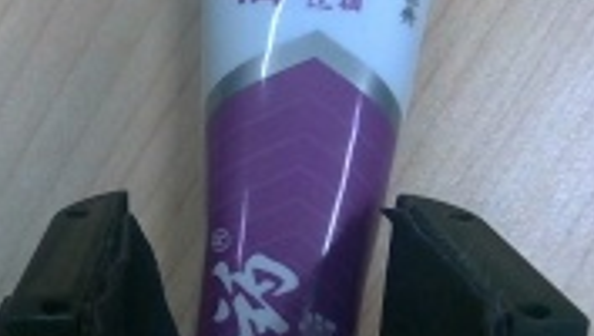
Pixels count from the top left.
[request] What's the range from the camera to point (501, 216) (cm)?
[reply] 13.5 cm
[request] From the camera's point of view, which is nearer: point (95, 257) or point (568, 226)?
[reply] point (95, 257)
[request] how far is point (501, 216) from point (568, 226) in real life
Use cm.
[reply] 1.2 cm
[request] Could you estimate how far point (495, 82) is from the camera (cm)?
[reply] 13.6 cm
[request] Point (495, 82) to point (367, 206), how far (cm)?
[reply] 5.0 cm
